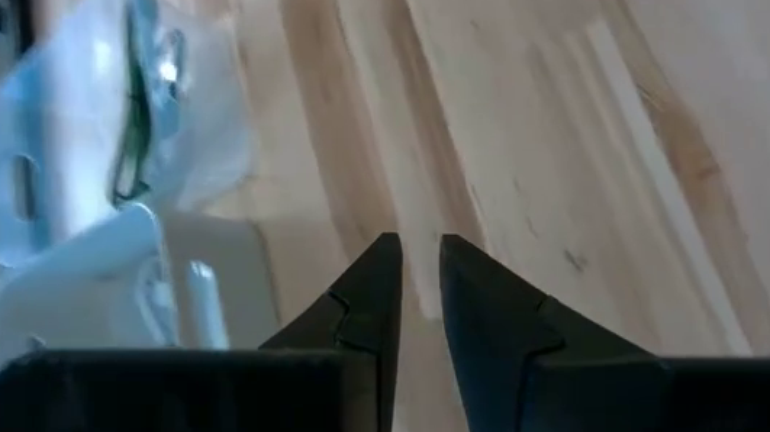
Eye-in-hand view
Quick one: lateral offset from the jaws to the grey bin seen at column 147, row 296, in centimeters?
I need to move sideways to line up with the grey bin seen at column 147, row 296, and the move is 17.7 centimeters to the left.
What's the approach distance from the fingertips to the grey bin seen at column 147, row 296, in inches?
The axial distance from the jaws to the grey bin seen at column 147, row 296 is 7.6 inches.
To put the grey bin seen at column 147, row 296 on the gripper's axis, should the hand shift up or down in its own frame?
To aim directly at the grey bin seen at column 147, row 296, the end effector must shift, in its own frame, down.
